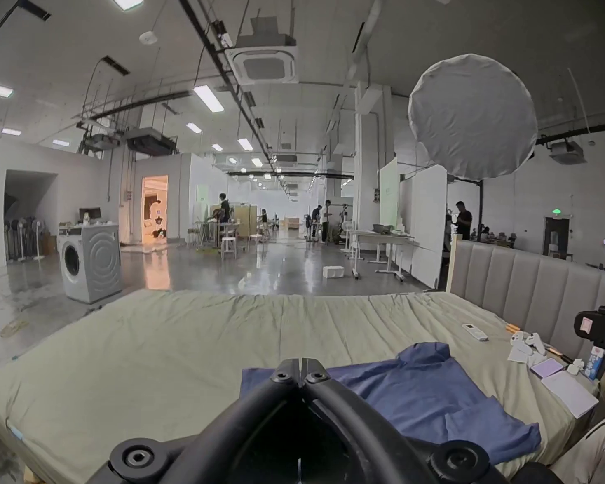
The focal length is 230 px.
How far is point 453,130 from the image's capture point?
1.170 m

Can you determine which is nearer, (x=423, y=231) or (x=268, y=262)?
(x=423, y=231)

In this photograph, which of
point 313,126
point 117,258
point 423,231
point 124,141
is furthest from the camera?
point 313,126

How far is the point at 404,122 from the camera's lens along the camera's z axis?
6.435 metres

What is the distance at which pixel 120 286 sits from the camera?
7.443ft

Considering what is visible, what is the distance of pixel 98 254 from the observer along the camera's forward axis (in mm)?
1905

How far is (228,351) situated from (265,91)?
7.940 metres

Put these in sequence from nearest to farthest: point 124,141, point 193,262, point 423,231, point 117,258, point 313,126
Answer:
point 117,258 < point 423,231 < point 193,262 < point 124,141 < point 313,126

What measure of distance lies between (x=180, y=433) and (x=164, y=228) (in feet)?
25.842

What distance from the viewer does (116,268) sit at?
2.195 m

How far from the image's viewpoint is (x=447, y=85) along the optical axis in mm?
994

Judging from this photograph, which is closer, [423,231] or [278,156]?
[423,231]

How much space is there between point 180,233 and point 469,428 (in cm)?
775.7

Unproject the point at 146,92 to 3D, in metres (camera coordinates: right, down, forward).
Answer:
(-4.808, -4.770, 5.333)

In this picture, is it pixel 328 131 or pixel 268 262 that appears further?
pixel 328 131

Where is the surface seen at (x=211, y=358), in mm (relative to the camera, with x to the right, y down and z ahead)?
(-273, 344, 611)

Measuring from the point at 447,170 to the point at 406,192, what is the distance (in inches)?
114.98

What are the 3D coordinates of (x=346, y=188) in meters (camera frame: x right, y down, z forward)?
(1.545, -1.879, 8.015)

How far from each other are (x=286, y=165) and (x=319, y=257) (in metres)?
4.221

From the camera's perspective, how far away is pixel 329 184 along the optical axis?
797.7cm

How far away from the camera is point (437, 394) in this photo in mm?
453

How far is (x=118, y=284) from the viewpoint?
2.227 meters

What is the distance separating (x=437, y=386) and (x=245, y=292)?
260.6 centimetres
